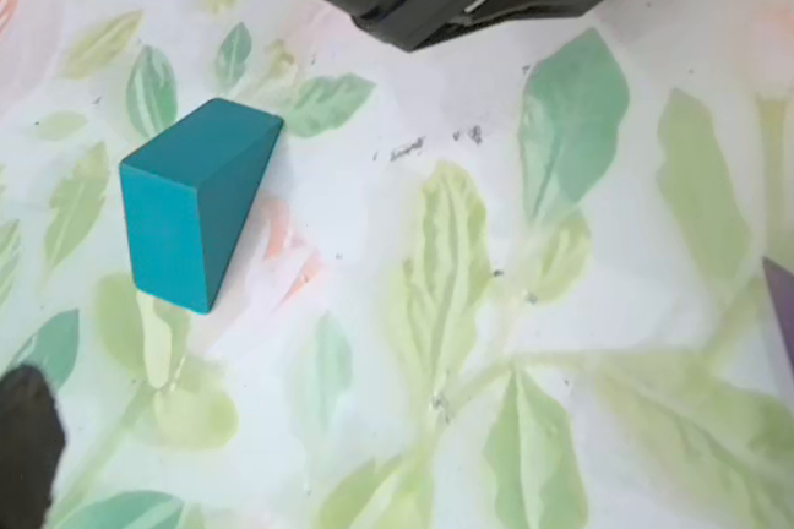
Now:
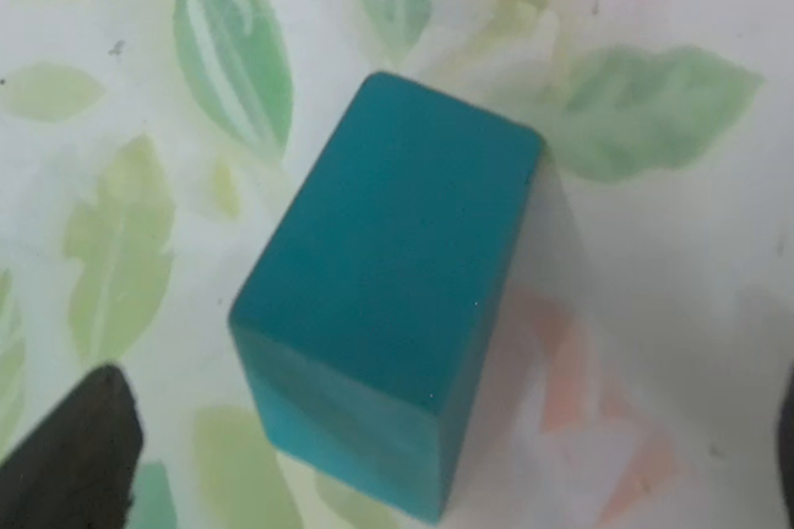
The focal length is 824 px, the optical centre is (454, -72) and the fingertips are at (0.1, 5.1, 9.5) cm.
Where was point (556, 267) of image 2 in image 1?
[280, 180]
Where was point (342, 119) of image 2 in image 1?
[192, 109]
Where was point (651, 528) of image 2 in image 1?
[305, 299]
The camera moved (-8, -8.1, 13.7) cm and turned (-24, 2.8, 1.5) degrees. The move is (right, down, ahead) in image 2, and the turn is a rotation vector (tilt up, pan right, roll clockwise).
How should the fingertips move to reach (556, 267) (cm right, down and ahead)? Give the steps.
Match in image 1: (280, 180)
Lens distortion: small
Corrected for the turn = (280, 180) rotated by (24, -2.8, -1.5) degrees = (246, -167)
Shift in y = -167 - 267 = -434 px
Pixels from centre = -167 - (-72) = -95 px
Depth = (focal length * move down - pixels from centre * move ahead) / shift = (824 * (-8.1) - (-95) * 13.7) / (-434) = (-6674.4 - (-1301.5)) / (-434) = -5372.9 / (-434) = 12.4 cm
Right of the camera: about 1.5 cm
Down from the camera: about 4.8 cm
Offset = (right, down, depth) - fingertips = (1.5, 4.8, 12.4) - (0.1, 5.1, 9.5) = (1.4, -0.3, 2.9) cm
Between the fingers? no
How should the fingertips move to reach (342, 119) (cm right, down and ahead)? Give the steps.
Match in image 1: (192, 109)
Lens distortion: small
Corrected for the turn = (192, 109) rotated by (24, -2.8, -1.5) degrees = (148, -234)
Shift in y = -234 - 119 = -353 px
Pixels from centre = -234 - (-72) = -162 px
Depth = (focal length * move down - pixels from centre * move ahead) / shift = (824 * (-8.1) - (-162) * 13.7) / (-353) = (-6674.4 - (-2219.4)) / (-353) = -4455 / (-353) = 12.6 cm
Right of the camera: about -1.7 cm
Down from the camera: about 2.7 cm
Offset = (right, down, depth) - fingertips = (-1.7, 2.7, 12.6) - (0.1, 5.1, 9.5) = (-1.8, -2.4, 3.1) cm
Between the fingers? no
